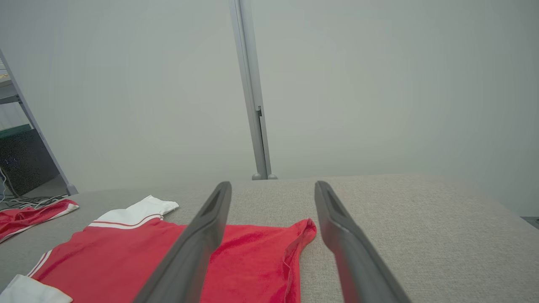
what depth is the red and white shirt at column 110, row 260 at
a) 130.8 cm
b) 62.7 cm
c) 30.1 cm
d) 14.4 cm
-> c
